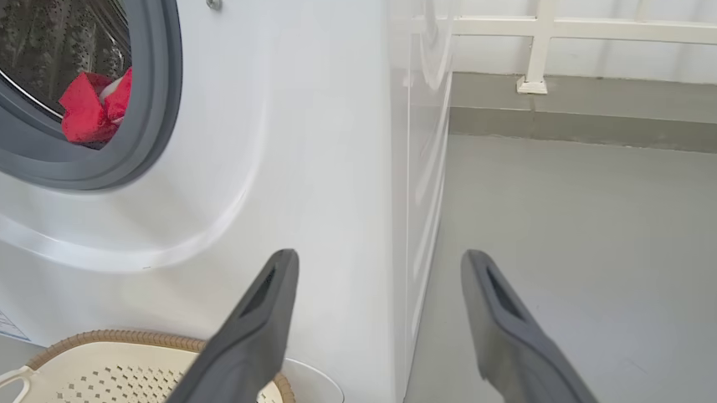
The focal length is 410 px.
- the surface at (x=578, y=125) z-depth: 975 millimetres.
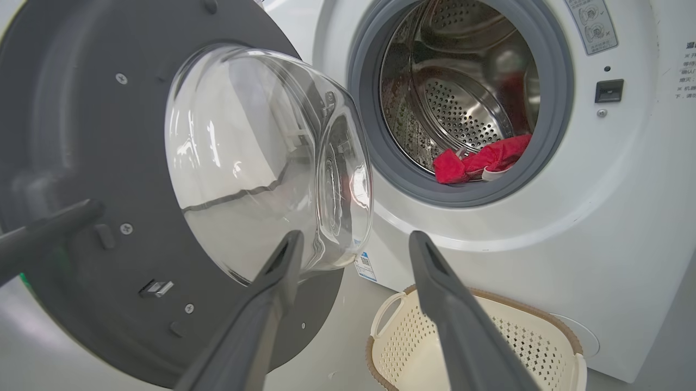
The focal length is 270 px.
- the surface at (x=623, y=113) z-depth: 258 millimetres.
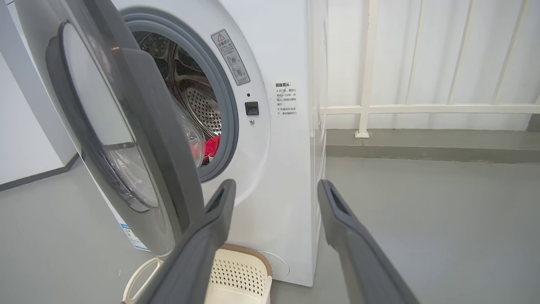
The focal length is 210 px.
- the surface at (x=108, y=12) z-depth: 153 millimetres.
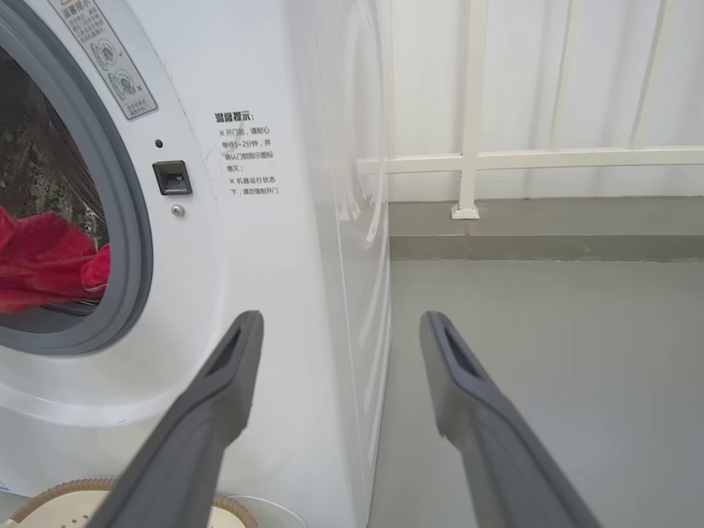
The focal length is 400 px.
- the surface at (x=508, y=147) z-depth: 1158 millimetres.
